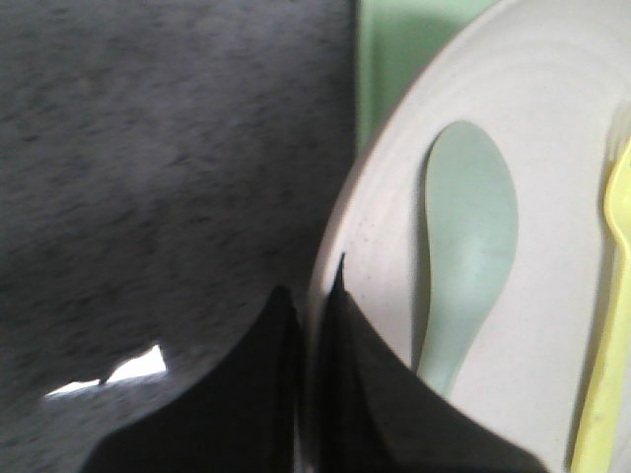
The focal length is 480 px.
Could you estimate how far point (230, 141) is from the camera?
Options: 194 mm | 325 mm

194 mm

Given point (528, 257) and point (404, 63), return the one closer to the camera.
Options: point (528, 257) | point (404, 63)

point (528, 257)

Would you say point (433, 279) lies more than 220 mm from where the camera is?
Options: Yes | No

No

Does the gap between the lens and point (377, 182) exceed 60 mm?
Options: No | Yes

Yes

How far away from the viewer does point (15, 371) sit?
Options: 104 mm | 156 mm

156 mm

Say the depth of point (471, 292).
Options: 171 mm | 94 mm

171 mm

